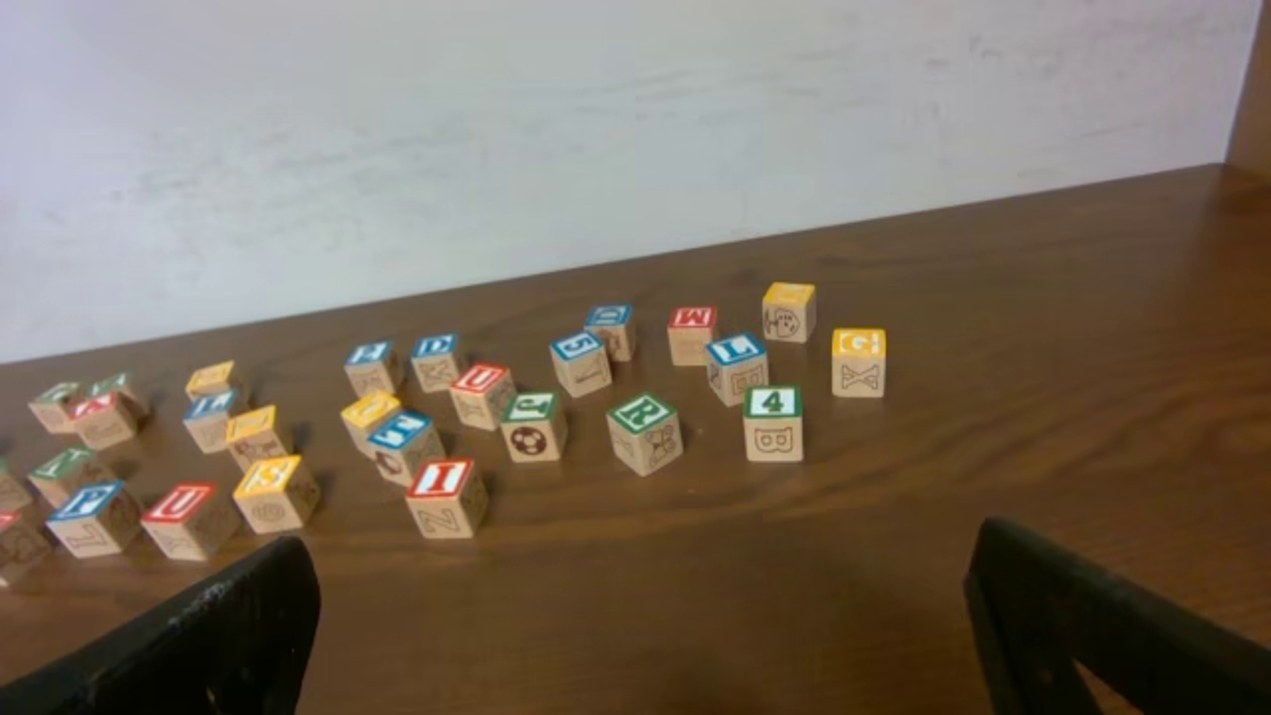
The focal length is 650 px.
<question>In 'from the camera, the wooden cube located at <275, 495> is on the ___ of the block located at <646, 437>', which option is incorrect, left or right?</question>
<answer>right</answer>
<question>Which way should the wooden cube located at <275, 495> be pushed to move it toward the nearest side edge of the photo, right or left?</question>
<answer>left</answer>
